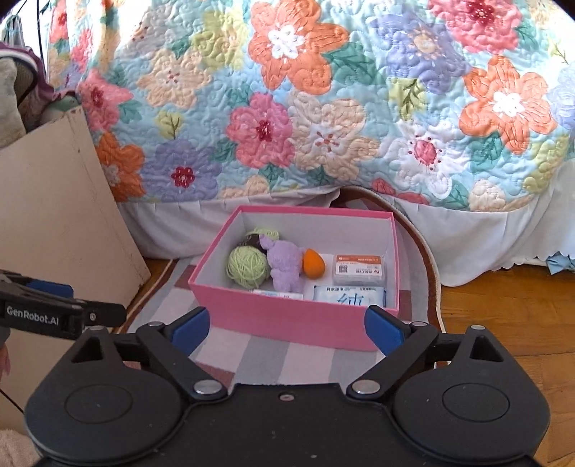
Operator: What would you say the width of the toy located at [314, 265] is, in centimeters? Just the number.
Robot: 3.9
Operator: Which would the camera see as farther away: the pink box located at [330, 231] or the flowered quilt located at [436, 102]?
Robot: pink box
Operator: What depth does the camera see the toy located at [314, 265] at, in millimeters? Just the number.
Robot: 462
